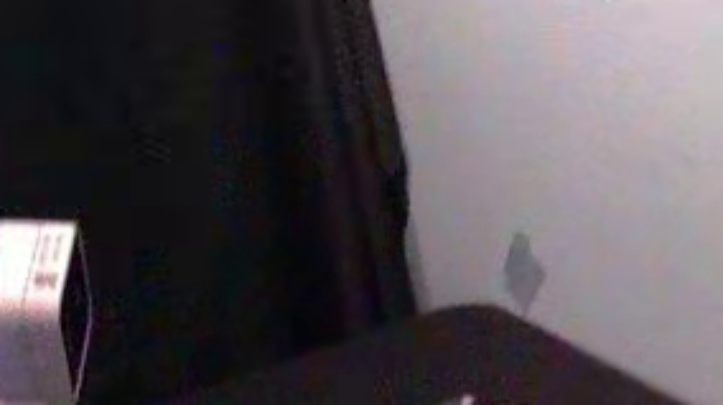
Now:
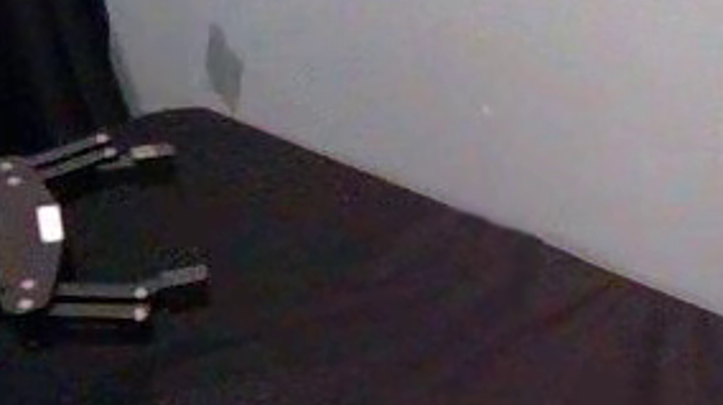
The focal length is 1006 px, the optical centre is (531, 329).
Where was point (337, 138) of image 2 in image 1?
[638, 357]
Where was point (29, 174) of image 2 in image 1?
out of view
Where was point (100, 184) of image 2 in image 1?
out of view
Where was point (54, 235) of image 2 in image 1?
out of view
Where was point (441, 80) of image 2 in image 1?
out of view
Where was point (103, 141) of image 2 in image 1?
out of view
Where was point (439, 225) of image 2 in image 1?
out of view
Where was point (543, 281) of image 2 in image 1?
out of view
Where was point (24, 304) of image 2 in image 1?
out of view
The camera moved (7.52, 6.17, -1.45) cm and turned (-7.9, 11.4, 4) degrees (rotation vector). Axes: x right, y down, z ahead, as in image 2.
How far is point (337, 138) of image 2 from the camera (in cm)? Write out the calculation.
In image 1: (638, 357)
Lens distortion: small
With the camera's turn undone = (638, 357) rotated by (7.9, -11.4, -4) degrees = (434, 217)
Disparity in x = 434 − 337 = 97 px
Pixels from centre = 434 − 531 = -97 px
Depth = (focal length × move right − pixels from centre × move ahead) / disparity = (1006 × 7.52 − (-97) × (-1.45)) / 97 = (7565.12 − 140.65) / 97 = 7424.47 / 97 = 76.5 cm
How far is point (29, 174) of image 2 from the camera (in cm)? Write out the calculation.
In image 1: out of view, so can't triangulate
Depth by eye ≈ 42.2 cm
